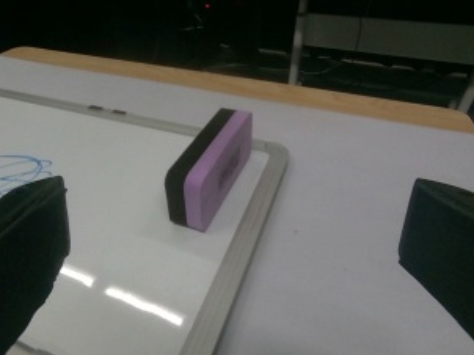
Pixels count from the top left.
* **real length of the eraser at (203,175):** 110 mm
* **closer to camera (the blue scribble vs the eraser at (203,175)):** the eraser
